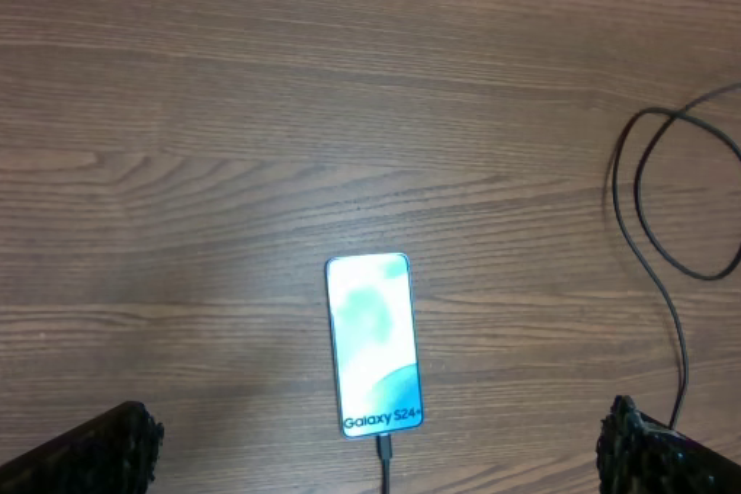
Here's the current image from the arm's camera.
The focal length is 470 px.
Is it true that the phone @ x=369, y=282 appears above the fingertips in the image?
Yes.

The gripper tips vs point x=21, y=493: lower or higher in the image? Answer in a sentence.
The gripper tips are higher in the image.

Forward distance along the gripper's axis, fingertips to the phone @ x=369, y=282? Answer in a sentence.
Along where the gripper points, the separation between its tips and the phone is 11.9 in.

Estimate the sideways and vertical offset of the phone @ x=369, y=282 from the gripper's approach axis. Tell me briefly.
It's 0.5 in left and 5.1 in down.

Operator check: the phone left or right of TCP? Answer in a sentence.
For alignment with the phone, the direction of travel is left.

